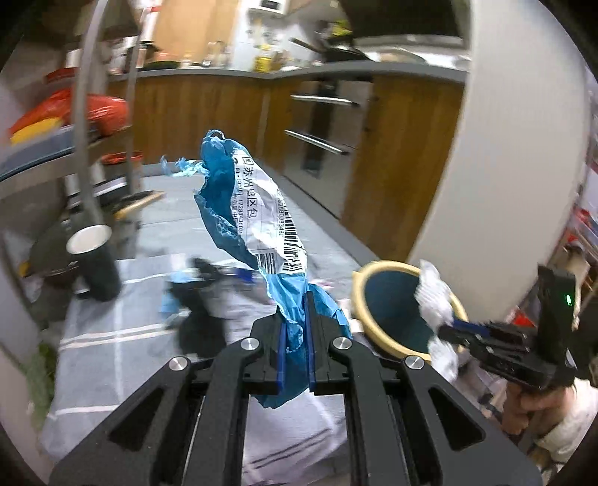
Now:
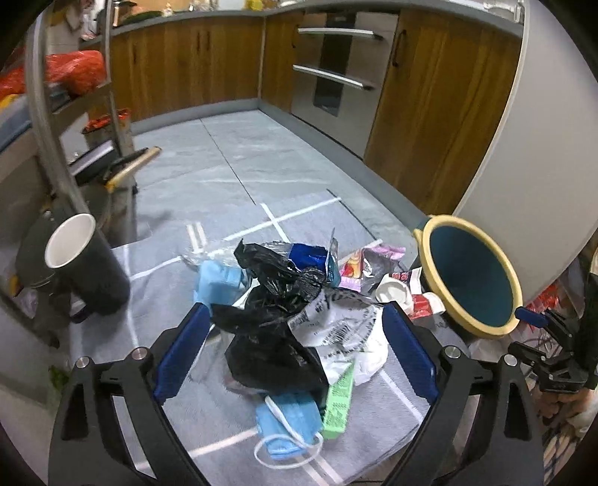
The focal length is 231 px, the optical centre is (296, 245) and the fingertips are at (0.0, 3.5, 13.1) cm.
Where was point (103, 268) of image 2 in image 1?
[107, 269]
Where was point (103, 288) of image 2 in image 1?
[105, 280]
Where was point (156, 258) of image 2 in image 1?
[148, 272]
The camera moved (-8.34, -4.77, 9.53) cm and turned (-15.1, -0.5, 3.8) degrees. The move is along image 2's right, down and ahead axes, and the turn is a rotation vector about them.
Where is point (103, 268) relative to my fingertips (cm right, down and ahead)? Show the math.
Same point in image 1: (107, 269)
Lens distortion: too large to triangulate
Depth by eye ≈ 19.5 cm
Right of the camera ≈ -22.1 cm
Down from the camera ≈ 2.7 cm
Offset = (right, down, depth) - fingertips = (-22.1, 2.7, 19.5) - (0.0, 3.5, 13.1) = (-22.1, -0.8, 6.4) cm
Would the fingertips close on that exact spot? no
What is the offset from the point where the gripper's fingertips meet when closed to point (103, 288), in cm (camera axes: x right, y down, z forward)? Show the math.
Same point in image 1: (105, 280)
Lens distortion: too large to triangulate
Depth by eye ≈ 19.8 cm
Right of the camera ≈ -22.9 cm
Down from the camera ≈ 5.1 cm
Offset = (right, down, depth) - fingertips = (-22.9, 5.1, 19.8) - (0.0, 3.5, 13.1) = (-22.9, 1.6, 6.7) cm
Would the fingertips close on that exact spot? no
